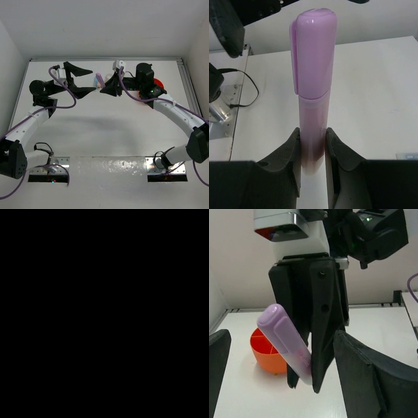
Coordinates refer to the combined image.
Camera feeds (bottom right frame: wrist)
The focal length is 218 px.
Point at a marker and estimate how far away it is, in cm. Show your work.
Pixel: (286, 341)
Edges: (279, 353), (300, 337)
Apparent size = √((300 - 279)² + (353 - 337)²) = 26 px
Actual size ≈ 2.2 cm
Distance = focal length × actual size / apparent size = 218 × 2.2 / 26 = 18.4 cm
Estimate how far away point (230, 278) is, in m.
0.943
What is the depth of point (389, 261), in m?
0.769
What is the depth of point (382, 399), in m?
0.072
